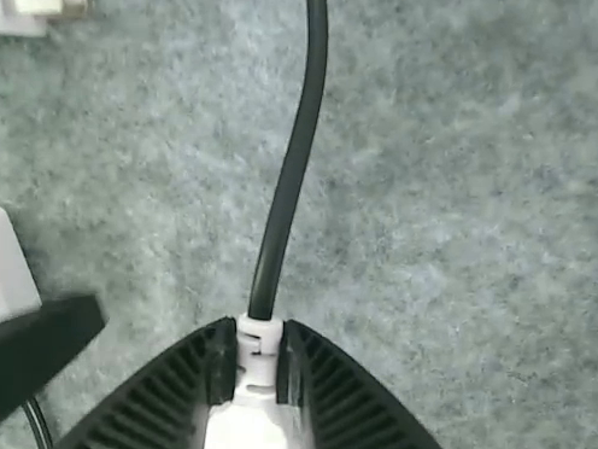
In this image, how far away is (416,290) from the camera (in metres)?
0.169

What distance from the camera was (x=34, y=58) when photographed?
0.158 meters

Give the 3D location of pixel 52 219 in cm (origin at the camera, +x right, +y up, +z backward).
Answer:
(-7.6, 0.2, -16.8)

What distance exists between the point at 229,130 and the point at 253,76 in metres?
0.017

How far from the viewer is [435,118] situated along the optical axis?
0.157 metres

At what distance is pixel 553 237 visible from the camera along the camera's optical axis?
6.42 inches

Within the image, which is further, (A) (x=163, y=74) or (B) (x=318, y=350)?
(A) (x=163, y=74)

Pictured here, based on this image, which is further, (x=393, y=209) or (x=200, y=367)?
(x=393, y=209)

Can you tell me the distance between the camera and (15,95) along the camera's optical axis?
0.527 ft

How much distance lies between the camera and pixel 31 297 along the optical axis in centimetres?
16.9

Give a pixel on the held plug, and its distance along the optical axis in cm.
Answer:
[248,431], 12.5 cm

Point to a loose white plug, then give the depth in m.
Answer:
(6, 1), 0.137 m

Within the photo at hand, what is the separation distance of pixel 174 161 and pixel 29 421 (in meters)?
0.104

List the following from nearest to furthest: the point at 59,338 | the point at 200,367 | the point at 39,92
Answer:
the point at 200,367
the point at 59,338
the point at 39,92

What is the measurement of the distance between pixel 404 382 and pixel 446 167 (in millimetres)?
71

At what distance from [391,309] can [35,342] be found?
10.1cm

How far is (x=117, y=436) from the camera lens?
3.43 inches

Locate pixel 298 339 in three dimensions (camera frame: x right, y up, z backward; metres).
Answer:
(0.000, -0.026, -0.120)

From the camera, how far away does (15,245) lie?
0.540 ft
